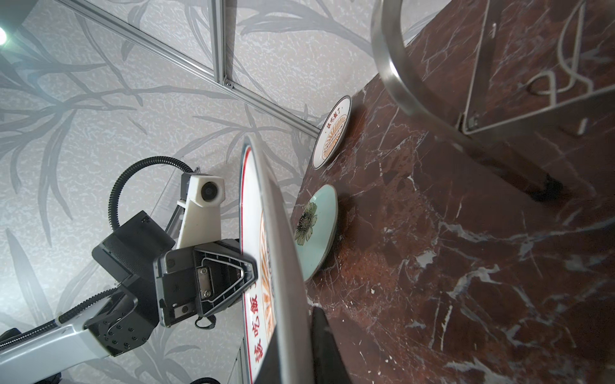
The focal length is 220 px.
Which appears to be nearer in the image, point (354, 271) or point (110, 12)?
point (354, 271)

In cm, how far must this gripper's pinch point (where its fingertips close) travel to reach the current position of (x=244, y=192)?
11.2

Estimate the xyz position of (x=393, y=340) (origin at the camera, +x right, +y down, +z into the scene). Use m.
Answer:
(0.091, 0.134, 0.210)

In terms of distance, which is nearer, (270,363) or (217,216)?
(270,363)

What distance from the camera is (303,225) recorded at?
532mm

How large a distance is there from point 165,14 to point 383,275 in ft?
2.650

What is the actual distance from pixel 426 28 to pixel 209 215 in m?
0.441

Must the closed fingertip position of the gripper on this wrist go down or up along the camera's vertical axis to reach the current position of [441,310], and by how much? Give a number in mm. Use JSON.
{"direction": "down", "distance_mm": 40}

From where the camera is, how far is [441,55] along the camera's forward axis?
302 millimetres

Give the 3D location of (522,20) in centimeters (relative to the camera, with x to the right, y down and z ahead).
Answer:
(21.5, -15.6, 20.9)

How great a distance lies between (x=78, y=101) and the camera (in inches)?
25.67

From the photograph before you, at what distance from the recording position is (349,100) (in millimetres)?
543

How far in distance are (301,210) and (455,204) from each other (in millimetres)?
466

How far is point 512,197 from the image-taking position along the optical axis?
16.3cm

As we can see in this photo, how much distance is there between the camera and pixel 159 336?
25.84 inches

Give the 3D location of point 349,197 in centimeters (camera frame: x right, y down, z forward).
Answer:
(9.0, 0.7, 39.6)

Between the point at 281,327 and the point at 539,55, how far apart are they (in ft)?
0.918

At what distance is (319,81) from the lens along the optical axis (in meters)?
0.634

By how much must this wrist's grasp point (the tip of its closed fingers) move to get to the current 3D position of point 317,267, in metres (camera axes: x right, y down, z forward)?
(0.028, 0.065, 0.269)

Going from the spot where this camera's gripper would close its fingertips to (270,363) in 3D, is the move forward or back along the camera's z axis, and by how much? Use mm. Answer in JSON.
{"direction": "back", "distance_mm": 31}

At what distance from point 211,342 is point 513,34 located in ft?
3.002

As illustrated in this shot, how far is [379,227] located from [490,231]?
0.423 feet

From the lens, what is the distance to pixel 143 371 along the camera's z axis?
63.7 cm

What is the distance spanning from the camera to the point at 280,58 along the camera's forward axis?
60.4cm

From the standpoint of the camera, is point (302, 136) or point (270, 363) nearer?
point (270, 363)

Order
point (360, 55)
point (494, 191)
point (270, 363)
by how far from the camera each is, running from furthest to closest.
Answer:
point (360, 55)
point (494, 191)
point (270, 363)

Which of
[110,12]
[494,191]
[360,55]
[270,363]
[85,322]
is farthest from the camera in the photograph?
[110,12]
